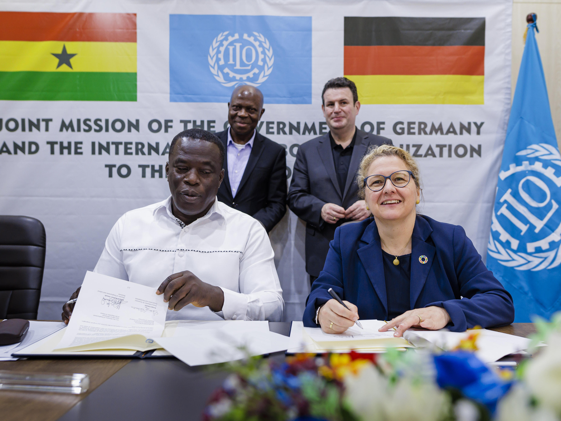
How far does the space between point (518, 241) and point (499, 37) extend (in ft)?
5.16

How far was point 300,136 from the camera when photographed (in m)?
3.29

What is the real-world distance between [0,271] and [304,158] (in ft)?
6.42

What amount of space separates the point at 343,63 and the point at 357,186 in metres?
1.05

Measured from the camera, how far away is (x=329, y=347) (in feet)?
3.81

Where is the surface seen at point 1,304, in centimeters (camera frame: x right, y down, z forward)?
(-130, 44, 198)

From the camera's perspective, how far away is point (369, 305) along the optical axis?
1630 mm

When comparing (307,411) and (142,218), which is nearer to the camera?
(307,411)

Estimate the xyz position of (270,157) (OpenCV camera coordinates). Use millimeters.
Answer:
(-71, -389, 3070)

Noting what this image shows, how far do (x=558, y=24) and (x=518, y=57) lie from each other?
0.40 m

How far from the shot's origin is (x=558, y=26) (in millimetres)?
3266

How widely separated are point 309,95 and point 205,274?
194 cm

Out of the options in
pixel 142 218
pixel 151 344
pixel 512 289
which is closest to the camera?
pixel 151 344

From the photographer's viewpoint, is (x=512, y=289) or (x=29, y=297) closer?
(x=29, y=297)

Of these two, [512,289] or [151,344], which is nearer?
[151,344]

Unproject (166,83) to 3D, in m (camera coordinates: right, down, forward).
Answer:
(-0.89, -0.99, 3.27)

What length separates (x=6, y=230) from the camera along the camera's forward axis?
2.09m

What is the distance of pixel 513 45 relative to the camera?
3.29 metres

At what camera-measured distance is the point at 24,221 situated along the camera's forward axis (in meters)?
2.10

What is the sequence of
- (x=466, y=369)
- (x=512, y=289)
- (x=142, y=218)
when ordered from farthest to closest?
(x=512, y=289) > (x=142, y=218) > (x=466, y=369)

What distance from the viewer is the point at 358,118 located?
10.7 ft

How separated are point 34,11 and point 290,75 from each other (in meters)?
2.03

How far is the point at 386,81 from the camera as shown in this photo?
10.6 ft
